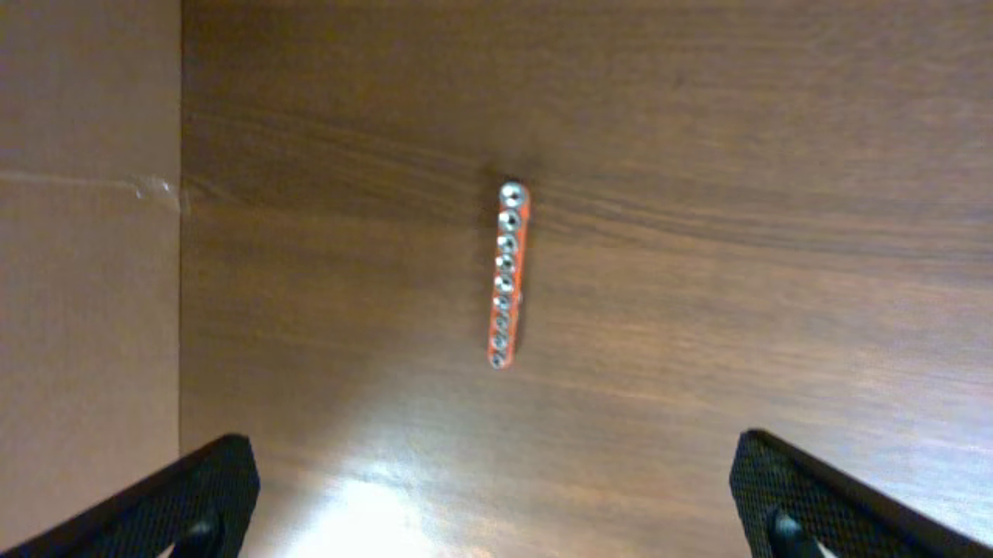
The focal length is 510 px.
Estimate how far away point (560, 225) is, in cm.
33.4
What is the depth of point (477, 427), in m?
0.361
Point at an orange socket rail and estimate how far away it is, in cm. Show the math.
Position in the image: (515, 196)
Edges: (501, 368), (516, 181)
Size in the image = √((516 - 501)² + (368 - 181)²) = 188 px
Actual size ≈ 12.3 cm
Distance from the camera = focal length × actual size / size in the image = 510 × 12.3 / 188 = 33.4 cm
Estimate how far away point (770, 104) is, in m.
0.301
